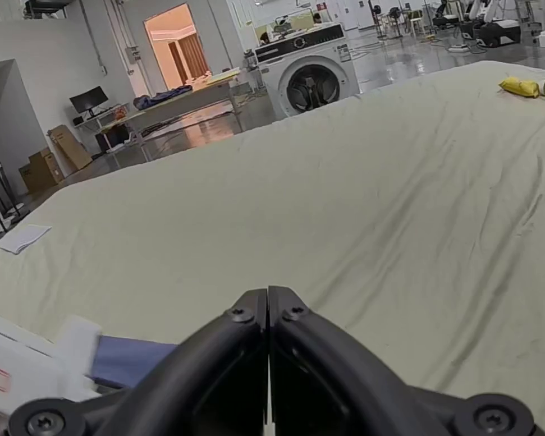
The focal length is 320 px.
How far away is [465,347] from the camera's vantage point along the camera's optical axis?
0.826 ft

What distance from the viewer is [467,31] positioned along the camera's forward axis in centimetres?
417.2

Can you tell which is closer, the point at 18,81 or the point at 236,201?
the point at 236,201

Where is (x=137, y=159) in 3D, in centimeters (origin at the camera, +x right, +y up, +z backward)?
(-200.4, 80.3, -439.1)

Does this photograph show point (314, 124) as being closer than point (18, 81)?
Yes

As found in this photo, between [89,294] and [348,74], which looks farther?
[348,74]

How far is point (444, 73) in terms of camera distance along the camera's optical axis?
957mm

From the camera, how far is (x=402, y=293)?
33.3 cm

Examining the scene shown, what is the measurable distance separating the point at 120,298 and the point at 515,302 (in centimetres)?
53.5

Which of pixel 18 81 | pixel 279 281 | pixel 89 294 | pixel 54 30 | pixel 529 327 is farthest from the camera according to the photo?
pixel 54 30

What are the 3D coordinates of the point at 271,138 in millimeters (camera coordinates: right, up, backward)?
(-3, 239, -946)

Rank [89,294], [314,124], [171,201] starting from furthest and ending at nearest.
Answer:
[314,124] > [171,201] > [89,294]

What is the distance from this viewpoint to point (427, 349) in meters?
0.27

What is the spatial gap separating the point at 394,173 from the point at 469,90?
0.48m

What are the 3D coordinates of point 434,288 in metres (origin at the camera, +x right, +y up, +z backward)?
(0.175, -0.083, -0.320)

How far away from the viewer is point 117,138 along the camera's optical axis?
5.67m

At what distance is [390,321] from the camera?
0.31 meters

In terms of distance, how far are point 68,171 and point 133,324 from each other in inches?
225.48

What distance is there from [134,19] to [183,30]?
3.921 feet

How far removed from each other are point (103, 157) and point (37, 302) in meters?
5.80

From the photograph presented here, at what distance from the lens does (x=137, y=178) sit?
3.476 feet

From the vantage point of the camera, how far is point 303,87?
1994 mm

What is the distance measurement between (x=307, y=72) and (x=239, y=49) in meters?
4.98
